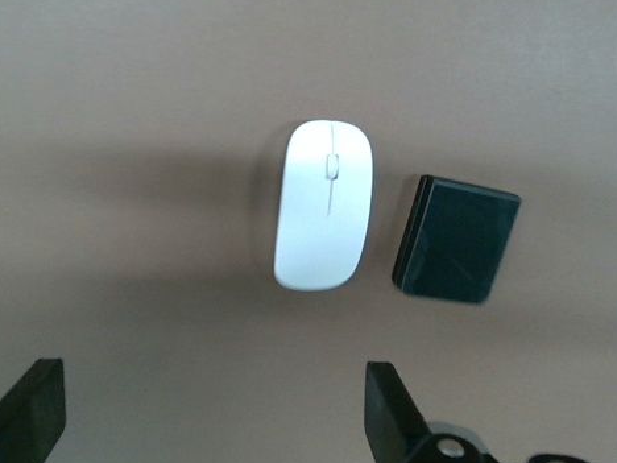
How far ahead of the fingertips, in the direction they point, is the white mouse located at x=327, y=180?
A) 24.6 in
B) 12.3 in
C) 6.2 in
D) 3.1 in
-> C
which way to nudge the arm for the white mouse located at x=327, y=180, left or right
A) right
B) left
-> A
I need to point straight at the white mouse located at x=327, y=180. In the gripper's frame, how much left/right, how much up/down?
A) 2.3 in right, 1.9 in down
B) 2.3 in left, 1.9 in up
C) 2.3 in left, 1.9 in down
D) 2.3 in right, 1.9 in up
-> D
